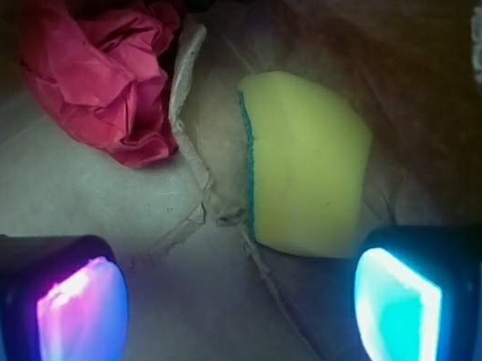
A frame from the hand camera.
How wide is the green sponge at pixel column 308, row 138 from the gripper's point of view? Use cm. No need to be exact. Approximately 4cm.
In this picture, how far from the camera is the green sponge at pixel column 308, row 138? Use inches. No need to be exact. Approximately 4in.
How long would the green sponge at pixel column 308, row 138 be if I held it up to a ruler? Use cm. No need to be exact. Approximately 6cm.
